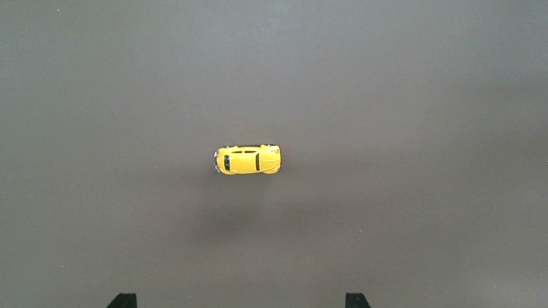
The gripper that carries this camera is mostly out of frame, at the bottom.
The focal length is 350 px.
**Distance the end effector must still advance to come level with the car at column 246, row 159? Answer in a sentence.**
The along-axis distance from the fingertips to the car at column 246, row 159 works out to 41.3 centimetres.

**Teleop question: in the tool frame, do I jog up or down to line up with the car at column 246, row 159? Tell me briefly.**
Go up.

